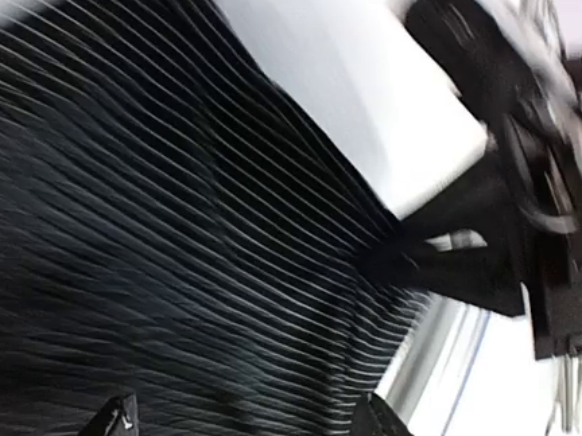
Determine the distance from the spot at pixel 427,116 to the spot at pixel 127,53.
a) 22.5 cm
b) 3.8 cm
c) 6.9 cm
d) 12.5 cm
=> a
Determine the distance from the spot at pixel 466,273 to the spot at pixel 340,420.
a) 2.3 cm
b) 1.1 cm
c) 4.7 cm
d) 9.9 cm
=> d
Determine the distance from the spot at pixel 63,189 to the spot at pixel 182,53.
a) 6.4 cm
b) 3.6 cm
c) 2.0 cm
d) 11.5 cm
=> a
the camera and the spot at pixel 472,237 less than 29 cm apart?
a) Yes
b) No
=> a
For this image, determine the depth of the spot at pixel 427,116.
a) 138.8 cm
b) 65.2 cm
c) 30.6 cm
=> c
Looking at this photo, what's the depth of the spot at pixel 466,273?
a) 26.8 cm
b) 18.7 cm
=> b
